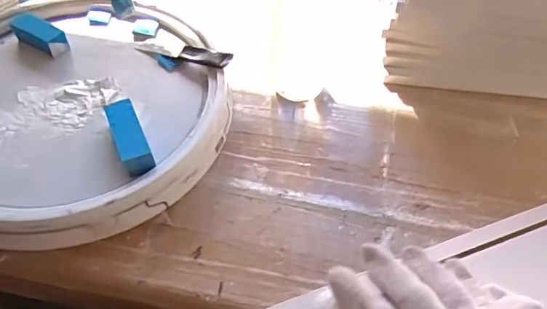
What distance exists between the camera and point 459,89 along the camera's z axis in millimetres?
502

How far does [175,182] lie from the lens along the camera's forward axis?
1.329 ft

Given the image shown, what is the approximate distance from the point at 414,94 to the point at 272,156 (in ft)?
0.554

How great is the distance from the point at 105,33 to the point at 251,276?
31.8 centimetres

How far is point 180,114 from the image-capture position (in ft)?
1.483

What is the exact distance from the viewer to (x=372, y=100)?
19.53 inches

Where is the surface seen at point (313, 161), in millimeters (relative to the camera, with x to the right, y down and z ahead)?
(38, 6, 449)

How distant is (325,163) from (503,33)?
0.217 m

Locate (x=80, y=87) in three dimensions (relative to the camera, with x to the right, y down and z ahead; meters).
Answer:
(-0.189, -0.066, 0.468)

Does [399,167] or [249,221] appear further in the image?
[399,167]

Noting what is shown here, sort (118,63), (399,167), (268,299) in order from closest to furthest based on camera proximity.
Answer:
(268,299), (399,167), (118,63)

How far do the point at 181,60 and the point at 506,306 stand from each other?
364 millimetres

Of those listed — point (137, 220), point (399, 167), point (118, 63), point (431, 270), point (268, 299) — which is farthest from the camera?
point (118, 63)

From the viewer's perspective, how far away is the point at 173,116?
44.9 centimetres

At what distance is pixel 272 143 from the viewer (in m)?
0.460

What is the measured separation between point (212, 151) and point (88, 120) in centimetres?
12.0

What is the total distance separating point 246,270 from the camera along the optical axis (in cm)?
37.3

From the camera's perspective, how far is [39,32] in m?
0.484

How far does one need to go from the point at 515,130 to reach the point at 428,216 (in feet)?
0.488

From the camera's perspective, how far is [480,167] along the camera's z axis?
454mm

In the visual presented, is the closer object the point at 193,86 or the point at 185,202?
the point at 185,202

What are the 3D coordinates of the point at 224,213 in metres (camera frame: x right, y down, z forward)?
(-0.042, 0.050, 0.405)

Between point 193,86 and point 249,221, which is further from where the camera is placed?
point 193,86
